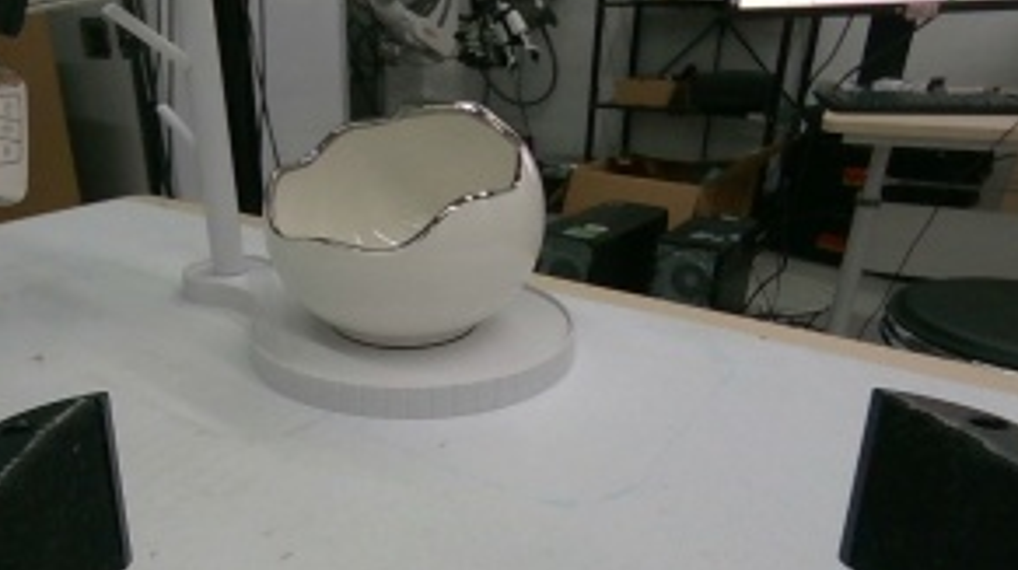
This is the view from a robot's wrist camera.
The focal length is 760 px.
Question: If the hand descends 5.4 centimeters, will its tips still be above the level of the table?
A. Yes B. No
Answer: A.

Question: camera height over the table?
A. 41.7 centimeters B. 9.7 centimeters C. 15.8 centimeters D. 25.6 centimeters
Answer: C.

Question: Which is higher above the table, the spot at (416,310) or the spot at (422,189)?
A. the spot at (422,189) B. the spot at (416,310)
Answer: A.

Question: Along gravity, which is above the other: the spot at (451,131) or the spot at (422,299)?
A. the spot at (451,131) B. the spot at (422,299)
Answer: A.

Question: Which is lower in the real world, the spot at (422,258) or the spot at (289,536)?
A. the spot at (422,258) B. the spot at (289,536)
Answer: B.

